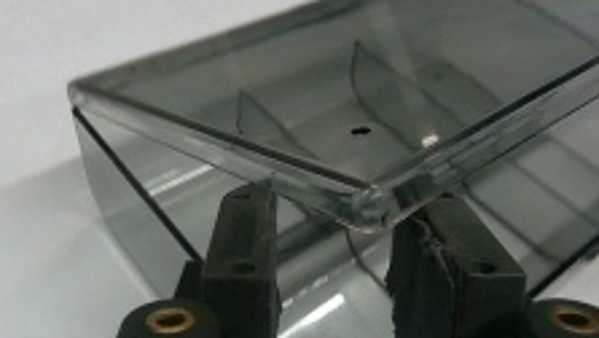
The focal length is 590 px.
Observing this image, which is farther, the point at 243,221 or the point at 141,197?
the point at 141,197

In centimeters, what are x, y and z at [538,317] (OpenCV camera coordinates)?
(3.0, 1.9, 7.2)

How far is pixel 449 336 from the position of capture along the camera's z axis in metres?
0.076

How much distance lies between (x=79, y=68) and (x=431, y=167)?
198mm

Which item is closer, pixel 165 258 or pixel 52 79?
pixel 165 258

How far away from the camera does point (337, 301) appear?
184mm

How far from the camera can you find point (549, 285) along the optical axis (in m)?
0.198

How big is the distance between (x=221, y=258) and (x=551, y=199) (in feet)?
0.611

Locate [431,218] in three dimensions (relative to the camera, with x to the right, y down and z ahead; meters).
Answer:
(0.020, 0.008, 0.088)

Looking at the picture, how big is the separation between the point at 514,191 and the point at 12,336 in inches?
7.26

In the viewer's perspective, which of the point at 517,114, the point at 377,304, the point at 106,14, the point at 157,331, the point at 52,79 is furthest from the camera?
the point at 106,14

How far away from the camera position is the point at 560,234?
0.713 ft

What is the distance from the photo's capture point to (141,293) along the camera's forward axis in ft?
0.587

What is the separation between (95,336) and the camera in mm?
167

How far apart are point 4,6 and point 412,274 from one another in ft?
0.868

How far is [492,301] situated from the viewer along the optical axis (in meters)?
0.074

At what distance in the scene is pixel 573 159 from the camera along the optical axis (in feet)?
0.810

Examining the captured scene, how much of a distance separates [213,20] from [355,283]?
6.36 inches

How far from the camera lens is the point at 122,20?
28.2 centimetres

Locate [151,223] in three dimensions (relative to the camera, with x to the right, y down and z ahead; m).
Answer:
(-0.039, 0.015, 0.153)

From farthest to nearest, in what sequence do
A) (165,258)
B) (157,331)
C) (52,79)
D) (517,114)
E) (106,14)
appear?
(106,14)
(52,79)
(165,258)
(517,114)
(157,331)

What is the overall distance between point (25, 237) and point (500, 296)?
6.41 inches

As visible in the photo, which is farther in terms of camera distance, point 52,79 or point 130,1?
point 130,1
